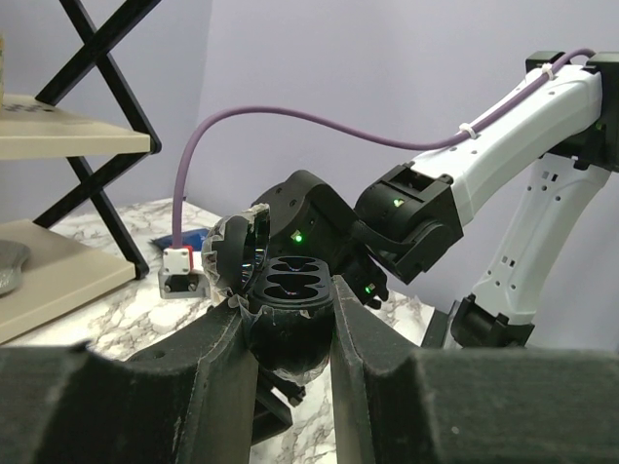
- depth to the small black oval charging case at (287, 290): 121 mm
- the surface at (375, 84) z-depth: 776 mm
- the surface at (588, 342) vs the surface at (79, 299) depth delta: 198 mm
